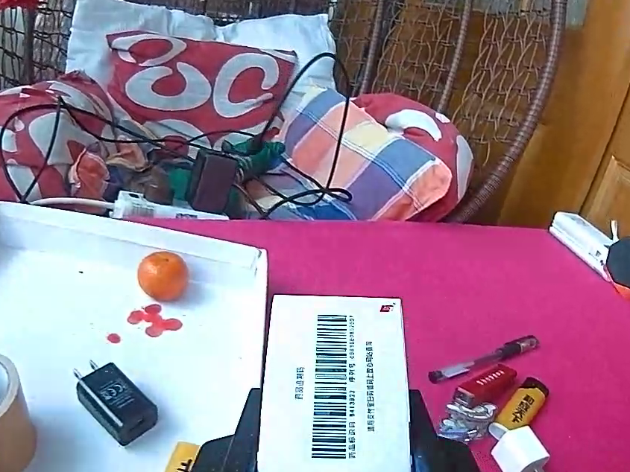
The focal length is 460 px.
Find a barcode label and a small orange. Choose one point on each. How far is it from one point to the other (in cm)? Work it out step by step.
Barcode label: at (331, 400), depth ≈ 10.1 cm
Small orange: at (161, 273), depth ≈ 32.6 cm
Gap across the image ≈ 13.3 cm
Depth gap = 32.6 − 10.1 = 22.5 cm
Total distance = √(gap across the image² + depth gap²) = √(13.3² + 22.5²) = 26.1 cm
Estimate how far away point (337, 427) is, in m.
0.10
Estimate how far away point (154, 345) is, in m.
0.30
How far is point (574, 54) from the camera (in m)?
0.66
